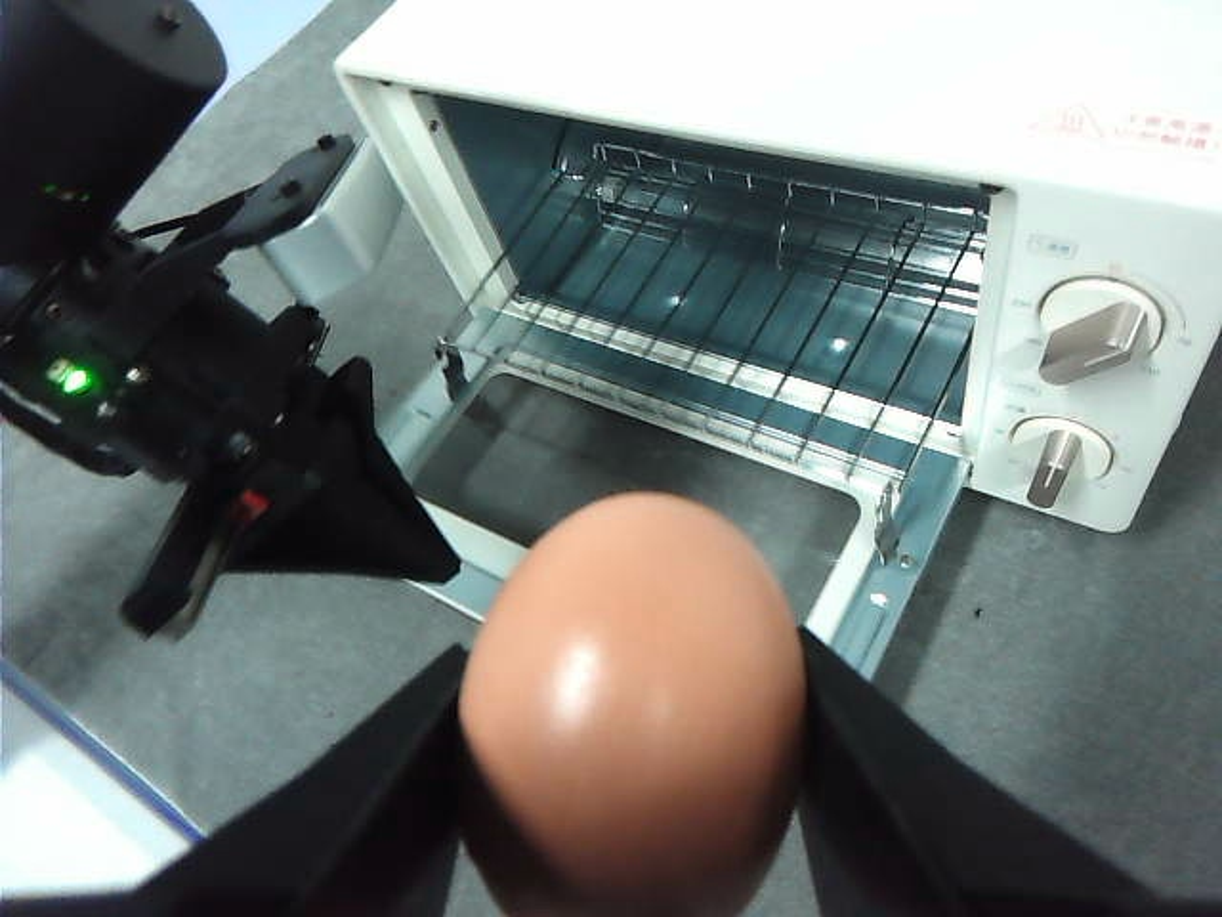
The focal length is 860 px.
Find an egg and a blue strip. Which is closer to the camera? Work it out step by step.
Egg: pixel (634, 692), depth: about 8.8 cm
Blue strip: pixel (10, 677), depth: about 49.4 cm
Compare the depths: 8.8 < 49.4
Answer: egg
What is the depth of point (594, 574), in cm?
9.6
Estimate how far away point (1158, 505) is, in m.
0.398
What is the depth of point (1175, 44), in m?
0.267
